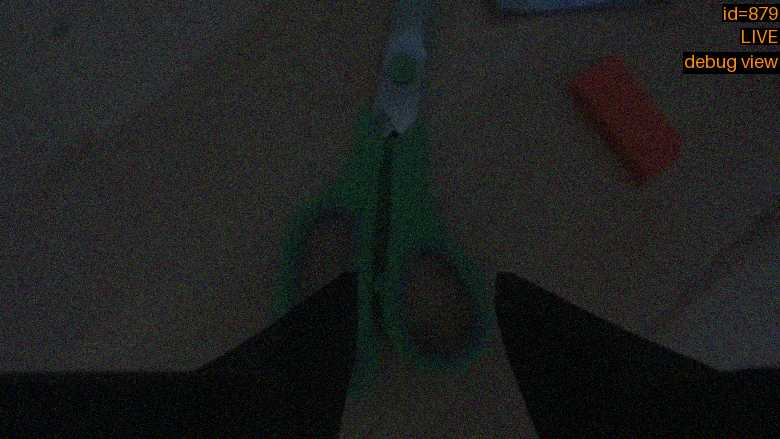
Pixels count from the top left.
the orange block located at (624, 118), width 2.2cm
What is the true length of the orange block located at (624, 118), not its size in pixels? 4.8cm
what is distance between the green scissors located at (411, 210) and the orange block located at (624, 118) 8.8cm
